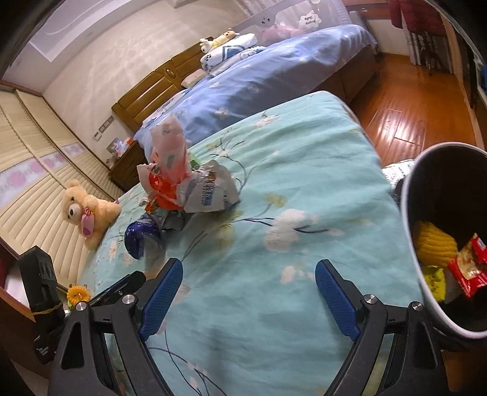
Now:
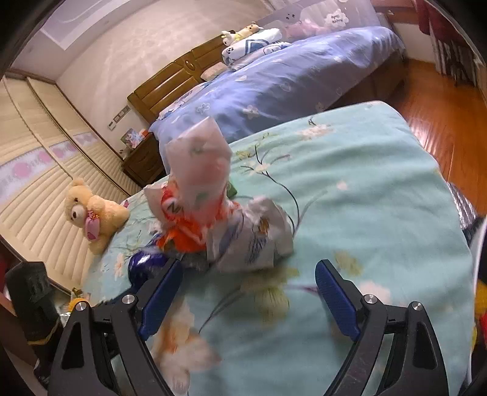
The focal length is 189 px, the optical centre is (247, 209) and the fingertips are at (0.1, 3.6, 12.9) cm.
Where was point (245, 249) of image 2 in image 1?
[200, 193]
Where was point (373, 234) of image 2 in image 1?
[295, 179]
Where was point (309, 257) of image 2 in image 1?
[250, 201]
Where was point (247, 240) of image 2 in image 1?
[201, 187]
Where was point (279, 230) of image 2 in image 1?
[223, 180]
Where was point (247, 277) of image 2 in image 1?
[209, 224]
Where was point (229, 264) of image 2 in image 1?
[191, 206]
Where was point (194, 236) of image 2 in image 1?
[171, 199]
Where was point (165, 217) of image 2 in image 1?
[151, 187]
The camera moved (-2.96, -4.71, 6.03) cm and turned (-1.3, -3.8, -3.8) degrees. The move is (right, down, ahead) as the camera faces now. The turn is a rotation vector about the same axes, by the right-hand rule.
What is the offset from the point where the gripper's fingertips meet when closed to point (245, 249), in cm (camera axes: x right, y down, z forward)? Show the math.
Match in image 1: (200, 193)
Lens distortion: small
Corrected for the turn = (200, 193) rotated by (1.3, 3.8, 3.8) degrees = (214, 186)
Disparity in y = 186 − 249 = -63 px
Pixels from centre = 186 − 209 = -23 px
Depth = (focal length × move down − pixels from centre × move ahead) / disparity = (189 × (-4.71) − (-23) × 6.03) / (-63) = (-890.19 − (-138.69)) / (-63) = -751.5 / (-63) = 11.9 cm
Right of the camera = (x − centre x) × depth / focal length = (245 − 247) × 11.9 / 189 = -0.1 cm
Down from the camera = (y − centre y) × depth / focal length = (249 − 209) × 11.9 / 189 = 2.5 cm
Offset = (right, down, depth) − fingertips = (-0.1, 2.5, 11.9) − (0.1, 3.6, 12.9) = (-0.2, -1.1, -1.0) cm
Between the fingers? maybe
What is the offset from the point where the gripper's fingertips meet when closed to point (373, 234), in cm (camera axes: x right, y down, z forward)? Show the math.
Match in image 1: (295, 179)
Lens distortion: too large to triangulate
Depth ≈ 11.0 cm
Right of the camera ≈ 8.8 cm
Down from the camera ≈ 1.7 cm
Offset = (right, down, depth) − fingertips = (8.8, 1.7, 11.0) − (0.1, 3.6, 12.9) = (8.7, -1.9, -1.9) cm
Between the fingers? no
